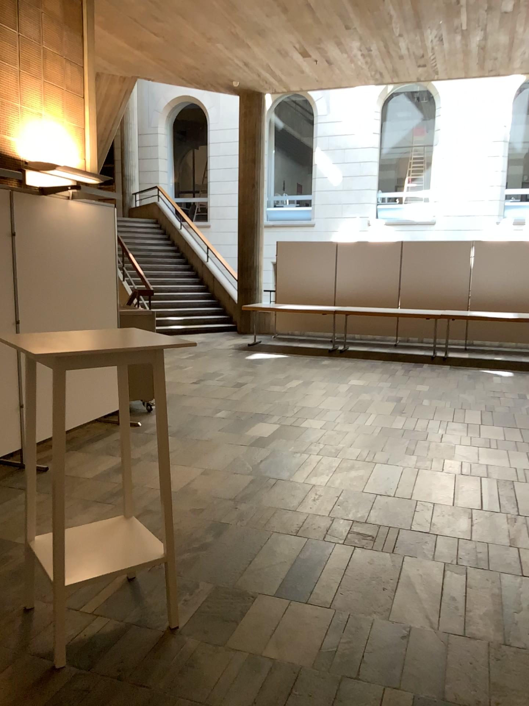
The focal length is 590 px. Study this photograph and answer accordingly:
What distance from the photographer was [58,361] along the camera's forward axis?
214cm

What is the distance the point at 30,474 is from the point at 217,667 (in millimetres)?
1139

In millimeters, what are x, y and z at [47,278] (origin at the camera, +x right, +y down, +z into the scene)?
(-1594, -491, 4324)

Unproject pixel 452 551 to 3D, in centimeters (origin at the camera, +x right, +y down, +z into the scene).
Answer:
(99, 108, 307)

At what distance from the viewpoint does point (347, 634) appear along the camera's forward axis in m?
2.37

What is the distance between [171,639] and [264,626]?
0.38 meters

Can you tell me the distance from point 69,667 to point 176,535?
110 centimetres

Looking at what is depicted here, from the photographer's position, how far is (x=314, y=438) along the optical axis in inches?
192

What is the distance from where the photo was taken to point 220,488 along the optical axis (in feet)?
12.7

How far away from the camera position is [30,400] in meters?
2.92

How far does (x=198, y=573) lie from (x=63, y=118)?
381 centimetres

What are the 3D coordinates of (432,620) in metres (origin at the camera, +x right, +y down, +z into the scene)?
(0.71, 1.16, 2.47)

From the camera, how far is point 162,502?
2605 mm

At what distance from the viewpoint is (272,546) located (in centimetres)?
312

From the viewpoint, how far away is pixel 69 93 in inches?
192

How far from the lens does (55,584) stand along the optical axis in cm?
218

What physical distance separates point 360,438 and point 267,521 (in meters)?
1.72

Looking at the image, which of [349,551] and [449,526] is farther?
[449,526]

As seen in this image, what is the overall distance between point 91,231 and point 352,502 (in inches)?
118
